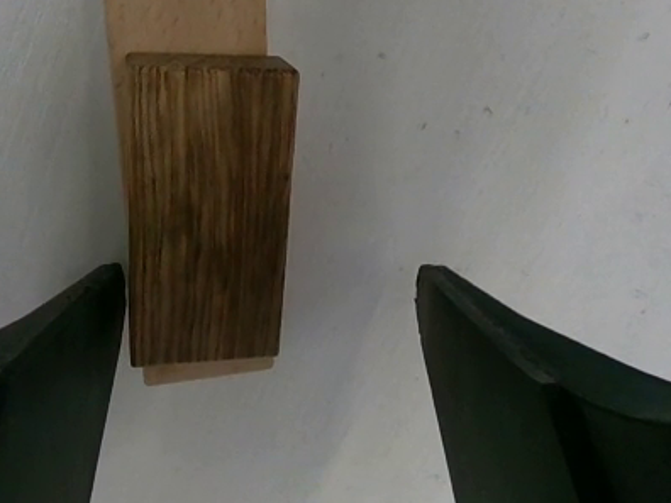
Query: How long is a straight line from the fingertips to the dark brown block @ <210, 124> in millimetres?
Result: 44 millimeters in a straight line.
